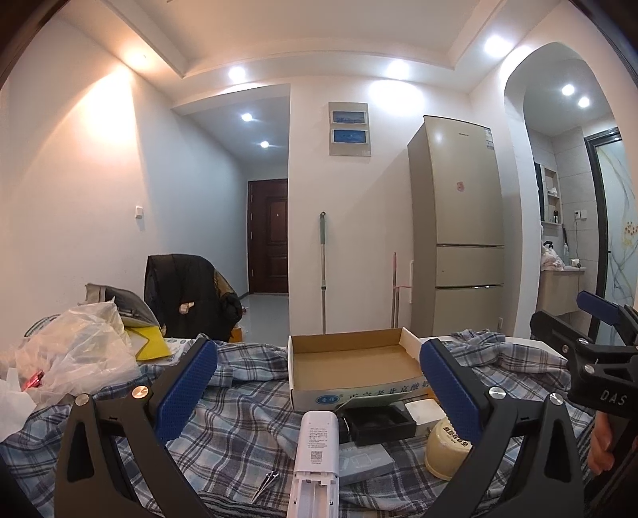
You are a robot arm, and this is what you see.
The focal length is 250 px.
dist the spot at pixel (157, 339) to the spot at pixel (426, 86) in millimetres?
It comes to 2530 mm.
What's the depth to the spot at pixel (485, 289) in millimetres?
Roughly 1271 mm from the viewpoint.
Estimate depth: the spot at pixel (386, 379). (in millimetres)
Its depth is about 365 mm.
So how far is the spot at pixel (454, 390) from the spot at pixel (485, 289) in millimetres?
roughly 1560 mm
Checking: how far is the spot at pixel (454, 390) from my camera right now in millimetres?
71 mm or so.
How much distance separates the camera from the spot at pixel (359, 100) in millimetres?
The spot at pixel (359, 100) sits about 1665 mm away.
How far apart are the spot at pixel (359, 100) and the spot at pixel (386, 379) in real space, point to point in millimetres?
The distance is about 2062 mm.
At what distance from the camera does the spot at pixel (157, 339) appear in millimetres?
About 415 mm from the camera.
